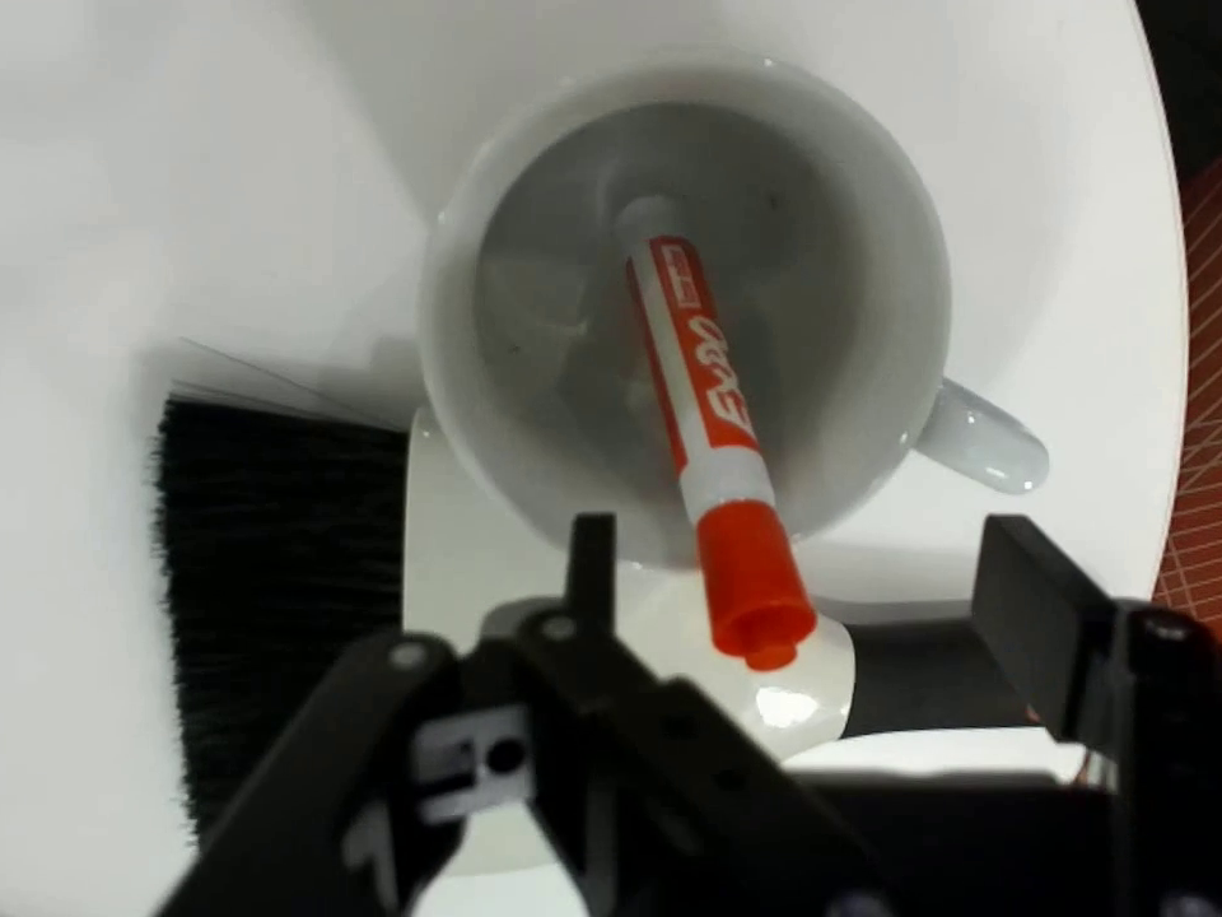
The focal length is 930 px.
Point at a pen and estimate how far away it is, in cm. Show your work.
Location: (698, 371)
Edge pixels: (670, 442), (753, 423)
Apparent size = √((753 − 670)² + (442 − 423)²) = 85 px
Actual size ≈ 1.7 cm
Depth = focal length × actual size / apparent size = 930 × 1.7 / 85 = 18.6 cm
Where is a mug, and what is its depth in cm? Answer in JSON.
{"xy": [910, 293], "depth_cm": 17.6}
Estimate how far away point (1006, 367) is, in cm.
27.4
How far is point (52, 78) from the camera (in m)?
0.212
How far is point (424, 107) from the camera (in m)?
0.224
